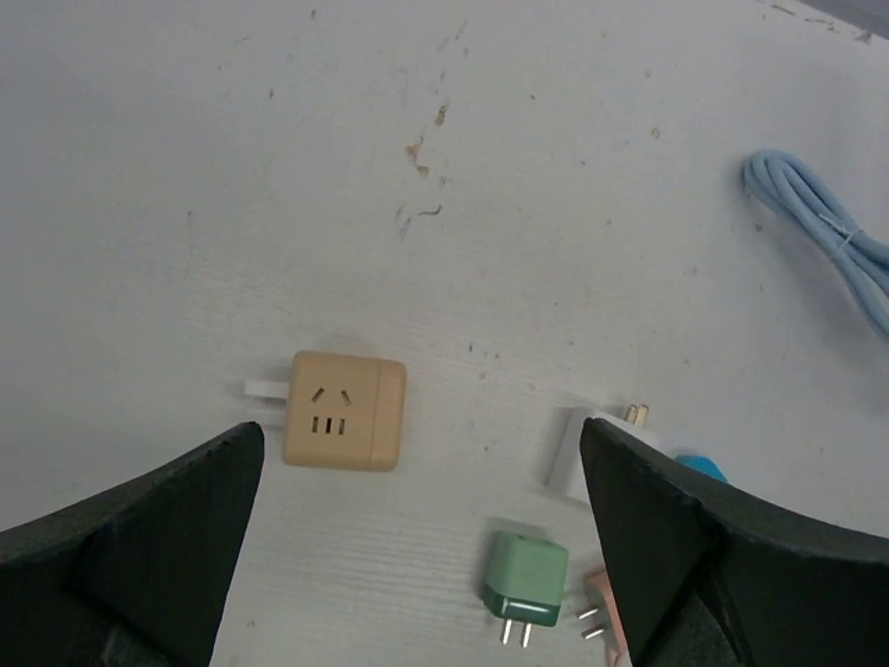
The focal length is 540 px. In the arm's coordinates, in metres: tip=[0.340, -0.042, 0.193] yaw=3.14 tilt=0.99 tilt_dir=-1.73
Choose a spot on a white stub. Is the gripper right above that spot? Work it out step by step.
White stub: at (266, 388)
Spot straight below the gripper: (376, 418)
Error right in the image ~ -0.055 m
Error up in the image ~ 0.015 m
Image right, in the arm's axes = (cos(yaw), sin(yaw)) = (cos(3.14), sin(3.14)) = (-1.000, 0.002)
Image up, in the arm's axes = (-sin(yaw), cos(yaw)) = (-0.002, -1.000)
Move = error right * image right + error up * image up = -0.055 * (-1.000, 0.002) + 0.015 * (-0.002, -1.000) = (0.055, -0.015) m
New position = tip + move = (0.340, -0.042) + (0.055, -0.015) = (0.395, -0.057) m
Distance to move = sqrt(0.055**2 + (-0.015)**2) = 0.057 m
Lined up (within 0.02 m)? 0.057 >= 0.02, so no
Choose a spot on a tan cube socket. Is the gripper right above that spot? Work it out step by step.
Tan cube socket: at (343, 410)
Spot straight below the gripper: (376, 418)
Error right in the image ~ -0.016 m
Error up in the image ~ 0.004 m
Image right, in the arm's axes = (cos(yaw), sin(yaw)) = (cos(3.14), sin(3.14)) = (-1.000, 0.002)
Image up, in the arm's axes = (-sin(yaw), cos(yaw)) = (-0.002, -1.000)
Move = error right * image right + error up * image up = -0.016 * (-1.000, 0.002) + 0.004 * (-0.002, -1.000) = (0.016, -0.004) m
New position = tip + move = (0.340, -0.042) + (0.016, -0.004) = (0.356, -0.046) m
Distance to move = sqrt(0.016**2 + (-0.004)**2) = 0.016 m
Lined up (within 0.02 m)? 0.016 < 0.02, so yes
